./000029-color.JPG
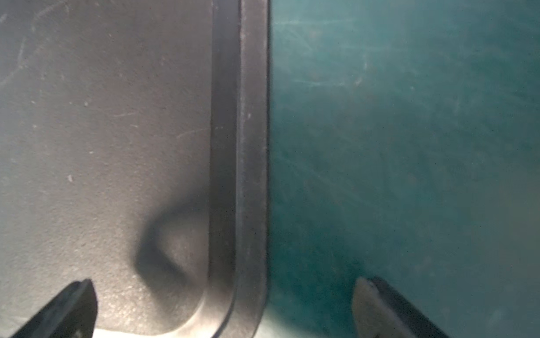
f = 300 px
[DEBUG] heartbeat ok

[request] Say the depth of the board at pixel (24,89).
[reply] 0.105 m.
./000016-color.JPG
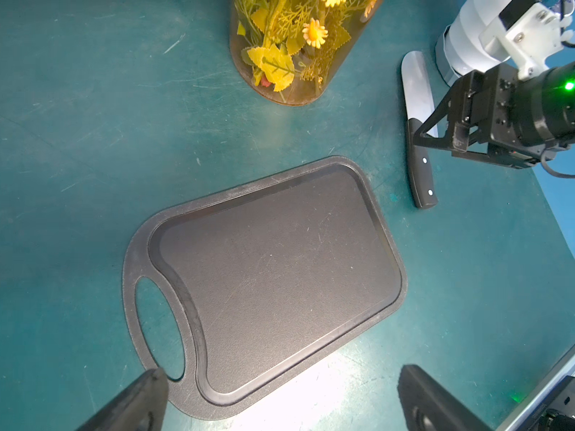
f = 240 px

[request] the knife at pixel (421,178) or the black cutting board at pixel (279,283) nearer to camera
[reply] The black cutting board.
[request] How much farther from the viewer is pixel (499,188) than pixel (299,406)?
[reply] 0.160 m.
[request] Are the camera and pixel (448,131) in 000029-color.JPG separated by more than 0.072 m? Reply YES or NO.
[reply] YES.
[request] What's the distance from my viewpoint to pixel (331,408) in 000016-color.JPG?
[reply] 0.257 m.
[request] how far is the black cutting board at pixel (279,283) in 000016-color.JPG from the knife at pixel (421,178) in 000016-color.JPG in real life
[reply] 0.240 m.
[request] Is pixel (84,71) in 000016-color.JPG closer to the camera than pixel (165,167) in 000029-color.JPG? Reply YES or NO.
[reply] NO.
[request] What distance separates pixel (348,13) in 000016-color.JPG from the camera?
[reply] 0.226 m.
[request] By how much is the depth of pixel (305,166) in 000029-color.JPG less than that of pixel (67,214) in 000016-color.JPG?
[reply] 0.115 m.
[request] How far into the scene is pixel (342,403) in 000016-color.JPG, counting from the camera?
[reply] 0.262 m.
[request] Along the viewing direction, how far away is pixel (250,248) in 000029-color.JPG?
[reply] 0.107 m.
